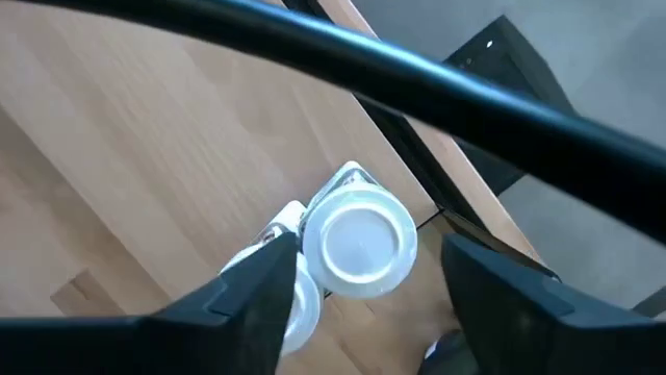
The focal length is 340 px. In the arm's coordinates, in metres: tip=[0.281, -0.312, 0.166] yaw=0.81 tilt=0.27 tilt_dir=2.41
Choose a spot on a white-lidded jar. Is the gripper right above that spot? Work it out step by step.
White-lidded jar: pixel (357, 223)
Where the gripper would land: (363, 230)
Offset right in the image ≈ -0.003 m
Offset up in the image ≈ 0.003 m
Image right, in the arm's axes = (cos(yaw), sin(yaw)) = (cos(0.81), sin(0.81)) = (0.689, 0.724)
Image up, in the arm's axes = (-sin(yaw), cos(yaw)) = (-0.724, 0.689)
Move = offset right × image right + offset up × image up = -0.003 × (0.689, 0.724) + 0.003 × (-0.724, 0.689) = (-0.004, 0.000) m
Goal = tip + move = (0.281, -0.312) + (-0.004, 0.000) = (0.277, -0.312) m
Distance to move = √((-0.004)² + 0.000²) = 0.004 m
Lined up (within 0.02 m)? 0.004 < 0.02, so yes
